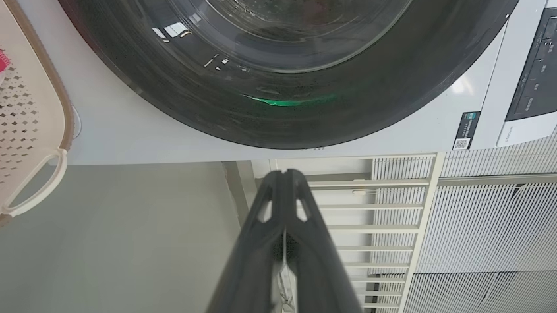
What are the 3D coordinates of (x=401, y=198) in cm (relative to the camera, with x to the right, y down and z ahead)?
(65.4, 22.0, 171.8)

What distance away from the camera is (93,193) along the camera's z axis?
67.1cm

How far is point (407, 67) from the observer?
1.137 feet

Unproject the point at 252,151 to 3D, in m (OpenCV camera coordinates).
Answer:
(-0.037, -0.007, 0.476)

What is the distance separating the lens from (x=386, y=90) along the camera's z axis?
1.191ft

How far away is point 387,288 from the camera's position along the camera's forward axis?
2276 mm

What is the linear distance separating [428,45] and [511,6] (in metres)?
0.081

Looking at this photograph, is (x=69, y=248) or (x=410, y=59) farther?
(x=69, y=248)

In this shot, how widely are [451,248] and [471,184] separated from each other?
564 mm

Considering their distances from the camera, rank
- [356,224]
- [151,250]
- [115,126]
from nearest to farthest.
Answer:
[115,126], [151,250], [356,224]

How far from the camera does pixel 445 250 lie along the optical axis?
6.616 feet

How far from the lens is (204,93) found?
0.379 meters

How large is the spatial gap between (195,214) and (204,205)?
3.94 inches

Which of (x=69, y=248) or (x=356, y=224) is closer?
(x=69, y=248)

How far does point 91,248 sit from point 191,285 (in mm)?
566

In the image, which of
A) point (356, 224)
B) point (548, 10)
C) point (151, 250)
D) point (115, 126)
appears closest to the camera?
point (548, 10)

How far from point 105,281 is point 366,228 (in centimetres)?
145.4

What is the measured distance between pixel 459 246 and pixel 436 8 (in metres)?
2.031

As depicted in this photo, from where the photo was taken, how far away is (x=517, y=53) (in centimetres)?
36.2

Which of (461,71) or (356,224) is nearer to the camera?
(461,71)

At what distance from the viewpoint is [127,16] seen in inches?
12.79

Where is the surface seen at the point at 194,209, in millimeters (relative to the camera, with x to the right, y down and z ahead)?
(-309, 196, 1210)

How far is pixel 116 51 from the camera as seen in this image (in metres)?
0.345
